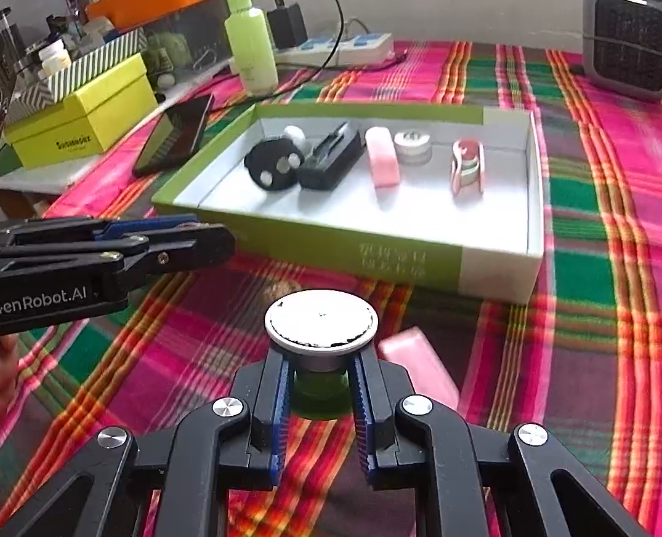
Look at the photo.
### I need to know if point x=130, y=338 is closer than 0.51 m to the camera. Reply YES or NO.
YES

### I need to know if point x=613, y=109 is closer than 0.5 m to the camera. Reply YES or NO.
YES

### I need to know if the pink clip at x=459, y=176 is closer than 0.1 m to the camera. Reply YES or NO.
NO

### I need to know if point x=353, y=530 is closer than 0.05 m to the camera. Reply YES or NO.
NO

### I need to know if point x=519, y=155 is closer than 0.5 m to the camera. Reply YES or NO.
YES

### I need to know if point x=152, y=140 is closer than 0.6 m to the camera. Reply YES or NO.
YES

